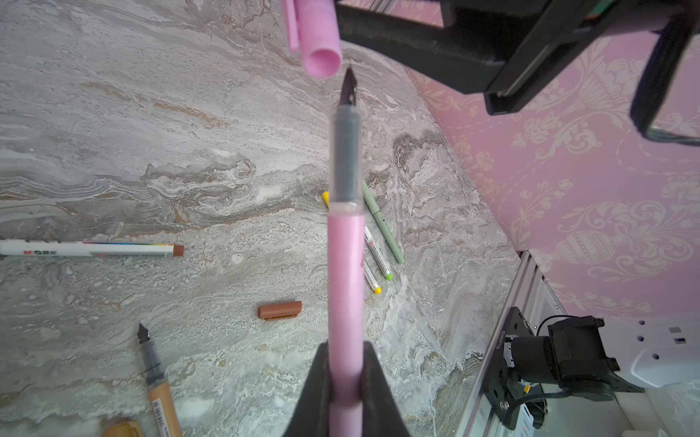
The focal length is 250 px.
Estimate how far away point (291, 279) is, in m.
0.268
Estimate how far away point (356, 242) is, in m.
0.074
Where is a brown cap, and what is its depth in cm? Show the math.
Position in the image: (288, 310)
Edge pixels: (258, 314), (302, 308)
Size in the image = √((302 − 258)² + (314 − 308)²) = 44 px
Actual size ≈ 4.2 cm
Depth = focal length × actual size ÷ size in the image = 250 × 4.2 ÷ 44 = 23.9 cm
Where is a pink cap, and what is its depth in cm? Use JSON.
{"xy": [310, 15], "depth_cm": 8.0}
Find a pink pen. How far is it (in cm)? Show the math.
Position in the image: (346, 216)
Edge pixels: (328, 252), (364, 252)
Size in the image = 364 − 328 = 36 px
Actual size ≈ 1.1 cm
Depth = focal length × actual size ÷ size in the image = 250 × 1.1 ÷ 36 = 7.6 cm
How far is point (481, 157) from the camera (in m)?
0.645
